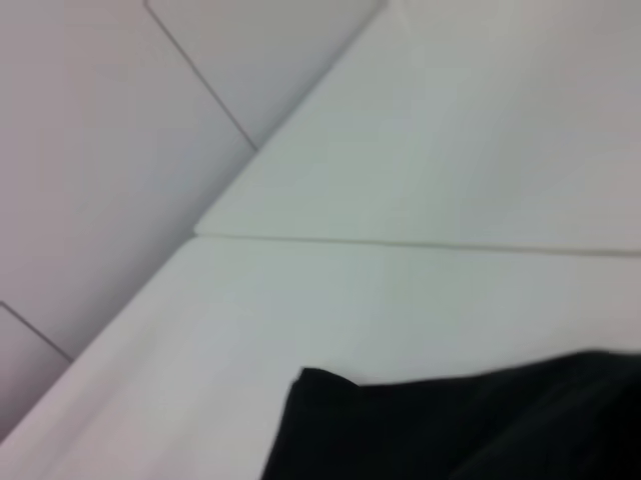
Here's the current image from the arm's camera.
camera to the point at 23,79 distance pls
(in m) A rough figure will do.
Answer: 0.68 meters
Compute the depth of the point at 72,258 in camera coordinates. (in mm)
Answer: 747 millimeters
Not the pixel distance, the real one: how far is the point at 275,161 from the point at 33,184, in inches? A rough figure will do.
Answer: 11 inches
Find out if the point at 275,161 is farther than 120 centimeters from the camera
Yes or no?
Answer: no
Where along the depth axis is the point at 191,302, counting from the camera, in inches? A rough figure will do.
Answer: 25 inches
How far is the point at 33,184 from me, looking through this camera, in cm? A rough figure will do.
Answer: 71 centimeters
